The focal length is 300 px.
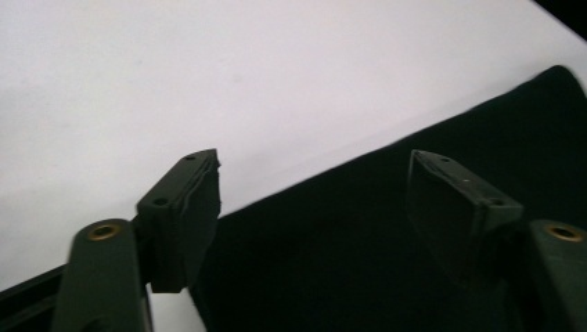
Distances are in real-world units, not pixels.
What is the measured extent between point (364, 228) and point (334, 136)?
0.225 feet

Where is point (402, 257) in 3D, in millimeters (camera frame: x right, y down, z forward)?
(57, 48, 156)

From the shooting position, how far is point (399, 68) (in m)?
0.254

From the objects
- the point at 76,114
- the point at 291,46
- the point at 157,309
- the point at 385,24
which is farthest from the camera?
the point at 385,24

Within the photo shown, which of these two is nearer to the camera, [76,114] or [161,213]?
[161,213]

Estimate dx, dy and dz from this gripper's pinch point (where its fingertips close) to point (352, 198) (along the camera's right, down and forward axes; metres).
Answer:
(0.023, 0.016, 0.055)

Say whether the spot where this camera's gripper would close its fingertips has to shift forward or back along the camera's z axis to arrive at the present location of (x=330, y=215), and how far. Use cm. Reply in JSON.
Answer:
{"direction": "forward", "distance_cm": 4.7}

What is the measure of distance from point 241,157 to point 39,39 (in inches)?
5.99

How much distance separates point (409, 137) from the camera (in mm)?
200

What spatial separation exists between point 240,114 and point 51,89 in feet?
0.358

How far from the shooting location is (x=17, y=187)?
14.3cm

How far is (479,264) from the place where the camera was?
7.3 centimetres

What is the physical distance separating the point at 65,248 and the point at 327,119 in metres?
0.162

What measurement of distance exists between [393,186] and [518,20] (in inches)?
12.96

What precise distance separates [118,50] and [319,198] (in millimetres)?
166

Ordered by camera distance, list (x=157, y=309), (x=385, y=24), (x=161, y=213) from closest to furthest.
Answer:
(x=161, y=213), (x=157, y=309), (x=385, y=24)

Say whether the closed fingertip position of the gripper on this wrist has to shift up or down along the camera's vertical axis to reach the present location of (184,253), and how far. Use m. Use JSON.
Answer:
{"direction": "down", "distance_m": 0.020}

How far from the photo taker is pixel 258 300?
13.5cm

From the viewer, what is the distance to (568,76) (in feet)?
0.905

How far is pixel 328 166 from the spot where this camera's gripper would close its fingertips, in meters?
0.077

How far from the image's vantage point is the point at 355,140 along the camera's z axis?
20.3 centimetres

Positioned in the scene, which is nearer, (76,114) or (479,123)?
(76,114)

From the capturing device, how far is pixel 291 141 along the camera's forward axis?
0.191m

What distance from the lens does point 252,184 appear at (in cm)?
17.1

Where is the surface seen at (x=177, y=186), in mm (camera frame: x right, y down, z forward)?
(-30, 5, 79)

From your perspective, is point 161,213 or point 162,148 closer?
point 161,213

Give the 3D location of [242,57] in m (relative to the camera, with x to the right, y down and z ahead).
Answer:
(-0.037, -0.080, 0.221)
